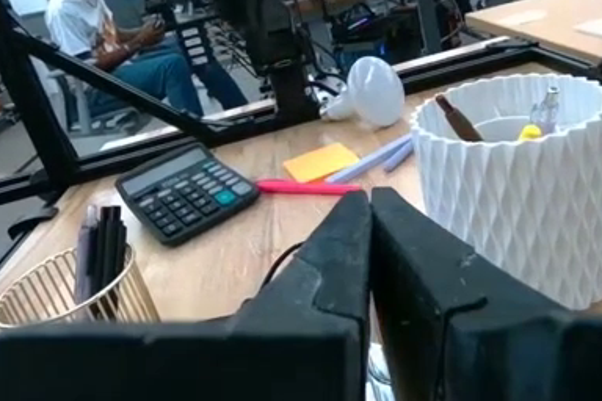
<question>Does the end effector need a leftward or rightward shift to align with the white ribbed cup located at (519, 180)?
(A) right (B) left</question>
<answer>(A)</answer>
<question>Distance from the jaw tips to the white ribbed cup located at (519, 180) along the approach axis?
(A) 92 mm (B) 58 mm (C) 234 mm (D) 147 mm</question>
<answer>(D)</answer>
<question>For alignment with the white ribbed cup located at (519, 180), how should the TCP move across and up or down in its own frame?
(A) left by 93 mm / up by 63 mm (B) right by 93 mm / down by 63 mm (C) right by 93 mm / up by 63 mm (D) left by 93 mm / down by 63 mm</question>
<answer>(B)</answer>
